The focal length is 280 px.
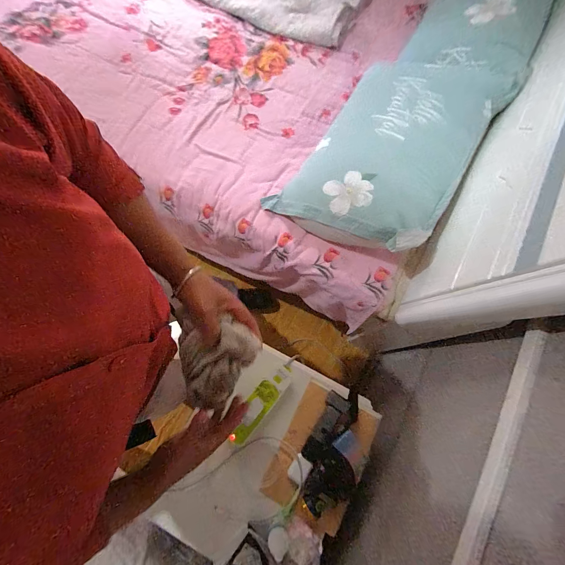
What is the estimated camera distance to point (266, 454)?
0.656 metres

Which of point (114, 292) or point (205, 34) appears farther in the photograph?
point (205, 34)

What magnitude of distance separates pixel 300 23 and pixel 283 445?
1.452 metres

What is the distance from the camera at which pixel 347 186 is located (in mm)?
678

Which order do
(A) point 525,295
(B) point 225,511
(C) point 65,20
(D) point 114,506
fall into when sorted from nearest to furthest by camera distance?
(D) point 114,506
(A) point 525,295
(B) point 225,511
(C) point 65,20

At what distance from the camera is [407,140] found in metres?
0.718

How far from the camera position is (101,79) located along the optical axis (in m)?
0.996

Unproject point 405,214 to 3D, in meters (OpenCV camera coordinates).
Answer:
(0.274, -0.153, 0.635)

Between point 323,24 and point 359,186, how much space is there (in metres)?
0.878

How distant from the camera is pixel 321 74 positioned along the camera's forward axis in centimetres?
102.4

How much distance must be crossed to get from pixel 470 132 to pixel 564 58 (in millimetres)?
224

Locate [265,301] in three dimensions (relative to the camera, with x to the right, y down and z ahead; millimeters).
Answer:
(-74, 84, 1246)

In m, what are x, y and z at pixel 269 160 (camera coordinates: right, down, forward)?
(-0.040, -0.389, 0.903)

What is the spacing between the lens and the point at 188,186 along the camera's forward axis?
86.3 centimetres

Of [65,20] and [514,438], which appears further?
[65,20]

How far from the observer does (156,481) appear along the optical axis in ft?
1.257

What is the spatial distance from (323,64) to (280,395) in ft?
3.725

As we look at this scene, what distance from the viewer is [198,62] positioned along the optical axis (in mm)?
1055

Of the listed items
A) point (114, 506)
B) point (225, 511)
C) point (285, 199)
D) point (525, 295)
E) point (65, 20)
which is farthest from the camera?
point (65, 20)

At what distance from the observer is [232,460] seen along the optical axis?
0.653 m

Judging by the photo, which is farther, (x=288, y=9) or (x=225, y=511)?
(x=288, y=9)

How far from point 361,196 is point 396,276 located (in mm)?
231

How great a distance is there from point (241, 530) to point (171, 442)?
33.9cm
